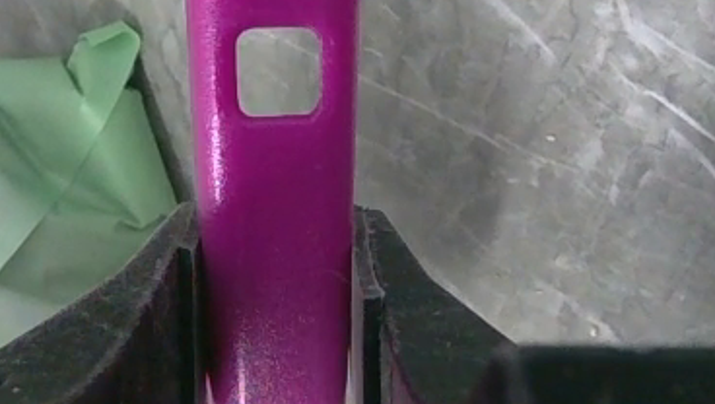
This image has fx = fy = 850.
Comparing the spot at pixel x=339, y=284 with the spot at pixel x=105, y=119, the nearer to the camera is the spot at pixel x=339, y=284.
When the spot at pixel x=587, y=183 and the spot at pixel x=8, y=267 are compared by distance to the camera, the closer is the spot at pixel x=587, y=183.
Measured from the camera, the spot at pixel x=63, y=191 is 11 inches away.
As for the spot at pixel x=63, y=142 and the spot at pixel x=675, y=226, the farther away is the spot at pixel x=63, y=142.
